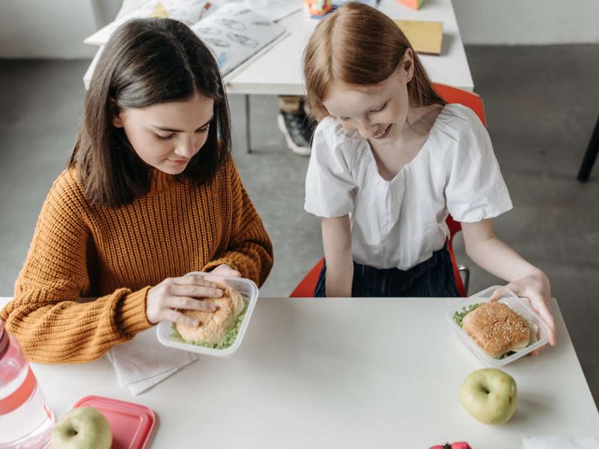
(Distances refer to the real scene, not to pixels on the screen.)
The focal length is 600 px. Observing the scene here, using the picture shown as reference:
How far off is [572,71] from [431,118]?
237cm

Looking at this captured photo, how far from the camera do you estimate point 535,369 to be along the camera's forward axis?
1.07 metres

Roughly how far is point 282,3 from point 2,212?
1.44 metres

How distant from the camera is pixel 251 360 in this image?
109 cm

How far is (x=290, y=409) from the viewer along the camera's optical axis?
3.34 ft

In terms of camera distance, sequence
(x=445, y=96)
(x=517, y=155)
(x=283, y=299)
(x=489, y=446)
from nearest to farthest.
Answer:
(x=489, y=446) → (x=283, y=299) → (x=445, y=96) → (x=517, y=155)

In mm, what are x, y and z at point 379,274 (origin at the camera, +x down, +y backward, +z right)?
(126, -1528, 202)

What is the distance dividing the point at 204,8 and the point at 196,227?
1128 mm

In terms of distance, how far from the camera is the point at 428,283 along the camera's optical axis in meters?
1.51

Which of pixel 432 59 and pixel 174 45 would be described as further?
pixel 432 59

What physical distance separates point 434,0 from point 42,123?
1943 mm

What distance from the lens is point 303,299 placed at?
1.21 metres

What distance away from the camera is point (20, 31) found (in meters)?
3.28

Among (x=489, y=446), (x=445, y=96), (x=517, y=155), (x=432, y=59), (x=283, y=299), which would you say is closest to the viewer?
(x=489, y=446)

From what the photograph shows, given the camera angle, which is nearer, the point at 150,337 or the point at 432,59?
the point at 150,337

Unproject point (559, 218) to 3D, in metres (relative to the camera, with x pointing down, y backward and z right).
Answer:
(-0.03, -2.51, 1.08)

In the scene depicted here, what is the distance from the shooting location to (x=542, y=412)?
1.01 m

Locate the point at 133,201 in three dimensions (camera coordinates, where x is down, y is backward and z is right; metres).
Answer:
(-0.04, -1.19, -0.33)

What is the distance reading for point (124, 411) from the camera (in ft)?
3.32

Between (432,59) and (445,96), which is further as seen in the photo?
(432,59)

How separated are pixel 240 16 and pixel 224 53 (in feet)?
0.90

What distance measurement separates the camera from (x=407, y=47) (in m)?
1.17

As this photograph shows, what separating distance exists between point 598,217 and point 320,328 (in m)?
1.83
